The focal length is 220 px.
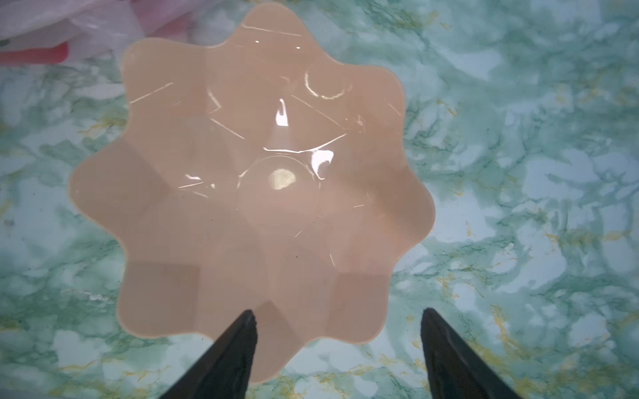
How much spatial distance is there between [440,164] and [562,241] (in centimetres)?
16.7

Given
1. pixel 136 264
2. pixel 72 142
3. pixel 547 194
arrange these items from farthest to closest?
pixel 547 194, pixel 72 142, pixel 136 264

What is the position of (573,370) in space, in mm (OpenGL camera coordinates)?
(283, -193, -261)

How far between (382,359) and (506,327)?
5.67 inches

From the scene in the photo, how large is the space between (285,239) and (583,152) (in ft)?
1.108

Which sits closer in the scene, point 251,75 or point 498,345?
point 251,75

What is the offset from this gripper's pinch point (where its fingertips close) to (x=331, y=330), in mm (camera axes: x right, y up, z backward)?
(-1, -52, -86)

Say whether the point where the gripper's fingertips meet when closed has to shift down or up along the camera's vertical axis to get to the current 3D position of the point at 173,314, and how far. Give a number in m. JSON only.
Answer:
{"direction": "down", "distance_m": 0.035}

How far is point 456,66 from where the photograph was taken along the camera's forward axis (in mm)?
232

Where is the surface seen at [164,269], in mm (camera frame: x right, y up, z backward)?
(-137, -57, -181)

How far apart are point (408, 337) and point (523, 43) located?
1.045ft

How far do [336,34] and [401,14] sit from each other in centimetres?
6.9

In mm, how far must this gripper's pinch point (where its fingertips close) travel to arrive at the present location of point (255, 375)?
118

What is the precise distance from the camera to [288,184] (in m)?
0.216

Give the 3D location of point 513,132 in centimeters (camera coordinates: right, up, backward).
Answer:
(19.5, 6.3, -24.0)

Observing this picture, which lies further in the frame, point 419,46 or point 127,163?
point 419,46

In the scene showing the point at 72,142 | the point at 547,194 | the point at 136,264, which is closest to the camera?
the point at 136,264

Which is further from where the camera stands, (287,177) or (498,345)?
(498,345)

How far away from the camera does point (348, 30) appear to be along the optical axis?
0.220 m

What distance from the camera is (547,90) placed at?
24.1 centimetres

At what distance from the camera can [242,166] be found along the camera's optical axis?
20.8 centimetres

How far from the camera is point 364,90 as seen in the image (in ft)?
0.563

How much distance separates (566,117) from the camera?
0.244 m

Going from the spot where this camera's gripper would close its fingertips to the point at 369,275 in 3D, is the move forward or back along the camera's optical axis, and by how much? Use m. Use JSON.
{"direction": "forward", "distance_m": 0.100}

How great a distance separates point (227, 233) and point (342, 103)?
150 mm

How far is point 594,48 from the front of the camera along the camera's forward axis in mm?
243

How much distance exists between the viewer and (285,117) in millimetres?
194
